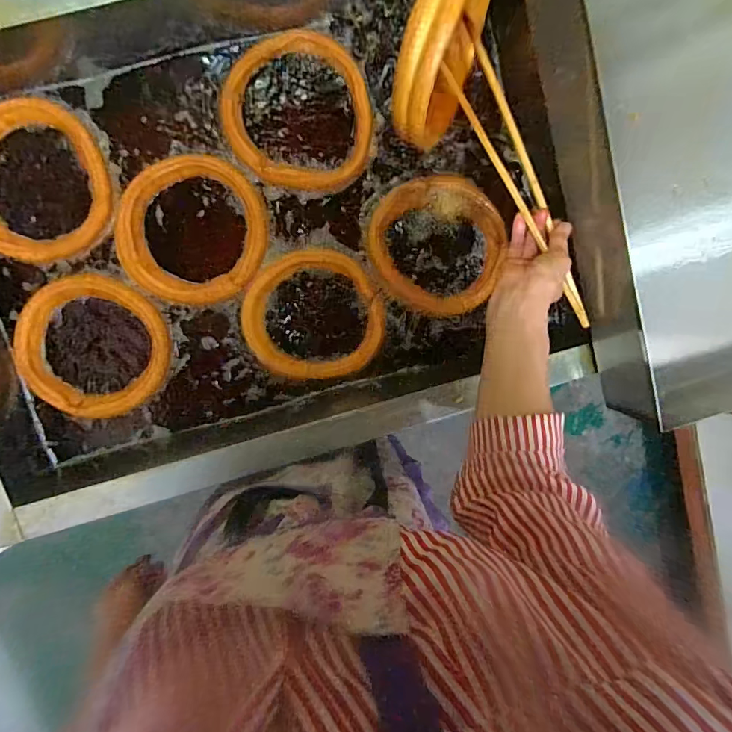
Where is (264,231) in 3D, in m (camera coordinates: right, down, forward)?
(-0.136, -0.179, 0.608)

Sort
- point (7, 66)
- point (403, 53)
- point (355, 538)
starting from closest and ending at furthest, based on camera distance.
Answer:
1. point (355, 538)
2. point (403, 53)
3. point (7, 66)

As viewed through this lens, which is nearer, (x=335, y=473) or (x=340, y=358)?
(x=335, y=473)

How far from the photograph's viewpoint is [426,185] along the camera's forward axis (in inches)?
24.11

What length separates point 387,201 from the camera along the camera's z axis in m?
0.610

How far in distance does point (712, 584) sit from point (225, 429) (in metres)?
1.395

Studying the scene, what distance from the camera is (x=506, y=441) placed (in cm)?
40.9

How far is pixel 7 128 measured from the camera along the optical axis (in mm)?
579

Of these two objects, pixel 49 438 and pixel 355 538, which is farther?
pixel 49 438

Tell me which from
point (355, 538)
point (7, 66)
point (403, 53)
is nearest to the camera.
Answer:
point (355, 538)

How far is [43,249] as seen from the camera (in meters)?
0.589

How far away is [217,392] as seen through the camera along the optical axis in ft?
2.105

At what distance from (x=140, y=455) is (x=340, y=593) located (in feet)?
1.612

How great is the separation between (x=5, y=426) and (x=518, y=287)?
2.218ft

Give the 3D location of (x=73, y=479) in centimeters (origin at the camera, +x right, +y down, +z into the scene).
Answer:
(-41.1, 15.9, 64.1)

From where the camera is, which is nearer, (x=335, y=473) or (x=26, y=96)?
(x=335, y=473)

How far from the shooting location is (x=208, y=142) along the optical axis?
1.953 feet

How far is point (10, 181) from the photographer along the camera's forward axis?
0.583m

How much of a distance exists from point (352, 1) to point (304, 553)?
0.650 meters

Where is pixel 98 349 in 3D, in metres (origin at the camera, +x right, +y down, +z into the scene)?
(-0.362, -0.022, 0.618)

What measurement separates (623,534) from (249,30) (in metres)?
1.612

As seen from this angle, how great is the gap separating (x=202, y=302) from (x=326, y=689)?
49.6 centimetres

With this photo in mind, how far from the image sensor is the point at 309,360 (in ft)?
2.114
